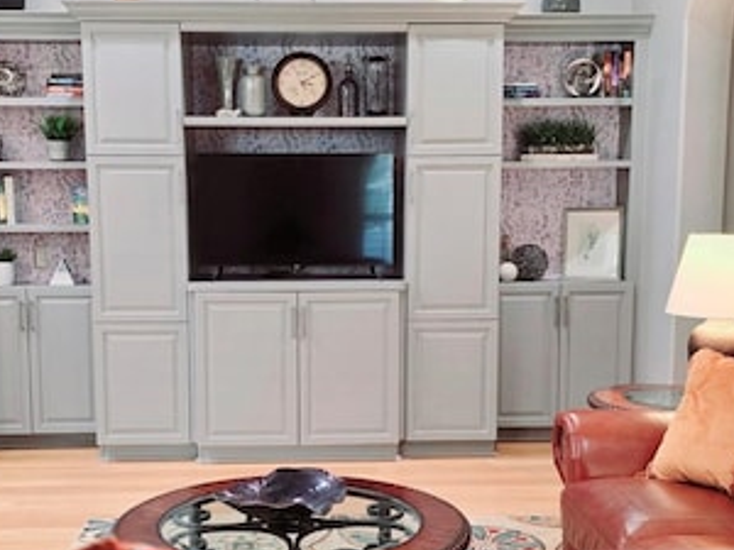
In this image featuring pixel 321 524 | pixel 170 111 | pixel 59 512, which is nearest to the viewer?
pixel 321 524

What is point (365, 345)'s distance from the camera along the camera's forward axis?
16.6 feet

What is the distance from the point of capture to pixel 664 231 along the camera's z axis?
5.10 meters

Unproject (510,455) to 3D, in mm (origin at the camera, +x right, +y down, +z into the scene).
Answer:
(743, 948, 5238)

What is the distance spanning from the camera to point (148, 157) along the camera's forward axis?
16.3 ft

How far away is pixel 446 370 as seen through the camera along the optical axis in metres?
5.15

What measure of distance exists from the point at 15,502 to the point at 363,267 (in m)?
2.07

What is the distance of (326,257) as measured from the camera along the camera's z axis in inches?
205

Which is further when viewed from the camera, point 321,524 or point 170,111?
point 170,111

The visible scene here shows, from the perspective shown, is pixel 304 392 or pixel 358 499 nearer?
pixel 358 499

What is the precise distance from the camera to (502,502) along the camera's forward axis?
4.43 m

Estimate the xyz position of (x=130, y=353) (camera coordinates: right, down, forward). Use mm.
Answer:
(-1193, 397, 5011)

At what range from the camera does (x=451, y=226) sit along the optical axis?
5105 mm

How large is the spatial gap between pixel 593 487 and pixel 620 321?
8.54 ft

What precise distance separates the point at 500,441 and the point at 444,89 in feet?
6.28

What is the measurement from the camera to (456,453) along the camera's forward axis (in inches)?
206

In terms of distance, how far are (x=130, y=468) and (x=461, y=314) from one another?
1.83m

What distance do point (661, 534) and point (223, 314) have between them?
289 centimetres

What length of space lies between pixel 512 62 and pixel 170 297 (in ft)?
7.44

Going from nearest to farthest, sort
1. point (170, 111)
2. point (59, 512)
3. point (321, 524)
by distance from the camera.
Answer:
point (321, 524) < point (59, 512) < point (170, 111)

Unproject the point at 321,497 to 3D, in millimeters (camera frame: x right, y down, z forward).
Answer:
(-124, 609, 2708)

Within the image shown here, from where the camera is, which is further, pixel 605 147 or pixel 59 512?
pixel 605 147

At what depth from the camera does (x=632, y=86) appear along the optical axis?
5468 mm
